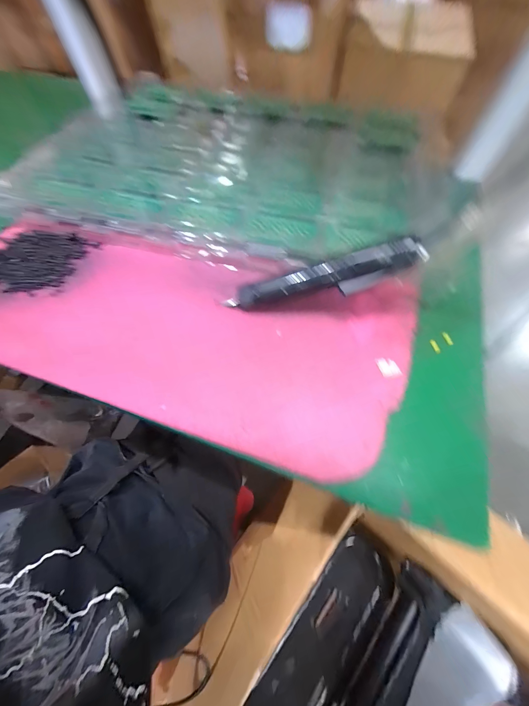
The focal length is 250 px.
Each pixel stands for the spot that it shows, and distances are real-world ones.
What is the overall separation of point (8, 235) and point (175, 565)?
549 mm

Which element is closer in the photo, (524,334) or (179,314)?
(179,314)

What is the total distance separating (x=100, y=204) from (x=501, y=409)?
2153 mm

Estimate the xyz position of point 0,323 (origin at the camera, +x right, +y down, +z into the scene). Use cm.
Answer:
(-34.0, -3.7, 32.6)

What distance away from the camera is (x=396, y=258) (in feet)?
0.83

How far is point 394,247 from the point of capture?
0.821 feet

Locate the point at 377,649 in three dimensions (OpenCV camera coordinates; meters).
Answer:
(0.231, 0.609, 0.520)

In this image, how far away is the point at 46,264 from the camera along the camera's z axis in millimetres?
365

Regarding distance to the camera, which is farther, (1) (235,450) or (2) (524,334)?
(2) (524,334)

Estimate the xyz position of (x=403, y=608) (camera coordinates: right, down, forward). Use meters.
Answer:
(0.292, 0.539, 0.534)

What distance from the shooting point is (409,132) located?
452 mm

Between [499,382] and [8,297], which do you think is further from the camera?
[499,382]

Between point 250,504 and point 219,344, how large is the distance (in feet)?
2.68

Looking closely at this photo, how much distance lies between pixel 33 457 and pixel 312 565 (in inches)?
33.78

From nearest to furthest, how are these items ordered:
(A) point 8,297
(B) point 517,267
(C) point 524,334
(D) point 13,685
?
(D) point 13,685, (A) point 8,297, (B) point 517,267, (C) point 524,334

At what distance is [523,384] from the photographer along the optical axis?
1502mm

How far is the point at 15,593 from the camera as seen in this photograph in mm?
223

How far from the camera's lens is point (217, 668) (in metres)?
0.38

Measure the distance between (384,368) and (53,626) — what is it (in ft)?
1.28

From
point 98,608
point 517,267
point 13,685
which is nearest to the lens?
point 13,685

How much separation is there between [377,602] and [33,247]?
3.093 ft

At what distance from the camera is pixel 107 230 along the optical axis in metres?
0.38

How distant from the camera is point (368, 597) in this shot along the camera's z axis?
1.859 ft
